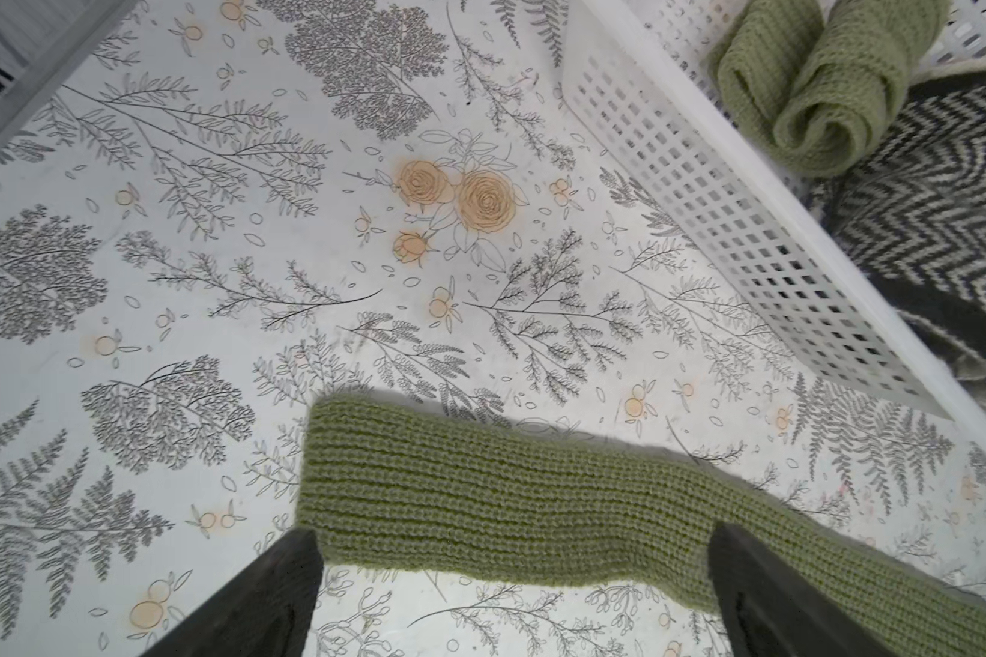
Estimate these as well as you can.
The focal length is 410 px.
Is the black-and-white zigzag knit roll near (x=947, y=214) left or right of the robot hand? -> right
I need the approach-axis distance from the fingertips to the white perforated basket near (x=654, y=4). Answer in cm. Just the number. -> 31.8
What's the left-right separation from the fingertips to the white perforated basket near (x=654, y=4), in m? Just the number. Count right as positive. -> 0.114
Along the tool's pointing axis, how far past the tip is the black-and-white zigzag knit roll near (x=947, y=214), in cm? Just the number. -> 16.6
